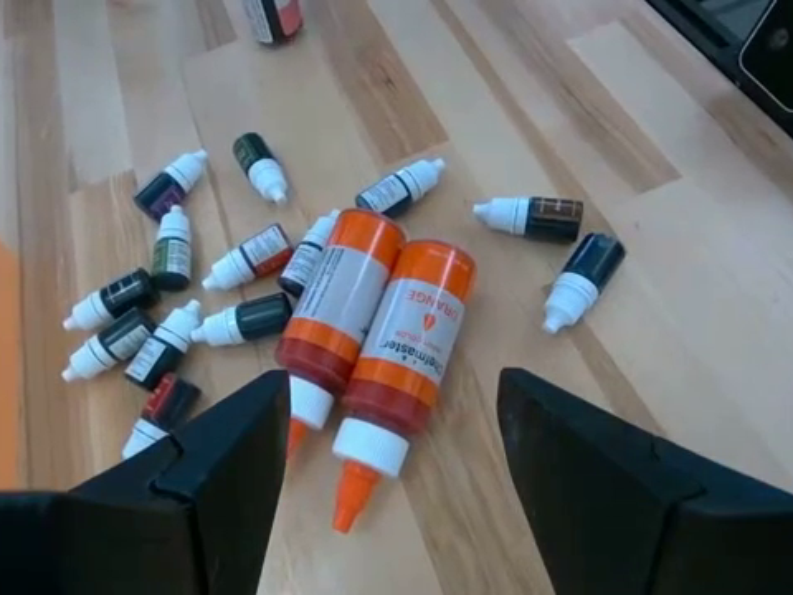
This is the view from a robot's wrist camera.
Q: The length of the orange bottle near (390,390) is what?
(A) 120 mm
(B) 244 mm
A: A
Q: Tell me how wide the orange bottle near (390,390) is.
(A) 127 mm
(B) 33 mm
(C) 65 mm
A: B
